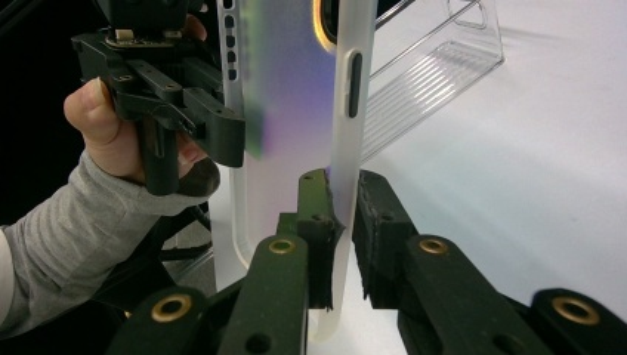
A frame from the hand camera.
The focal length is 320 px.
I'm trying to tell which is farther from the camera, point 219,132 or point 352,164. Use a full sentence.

Comparing point 352,164 and point 219,132, the more distant object is point 219,132.

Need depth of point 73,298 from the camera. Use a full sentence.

In camera coordinates, point 73,298 has a depth of 34.8 cm.

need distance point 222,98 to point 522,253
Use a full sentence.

Point 222,98 and point 522,253 sit about 19.5 cm from each other.

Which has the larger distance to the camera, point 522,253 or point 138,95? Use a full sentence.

Of point 522,253 and point 138,95, the one farther from the camera is point 522,253.

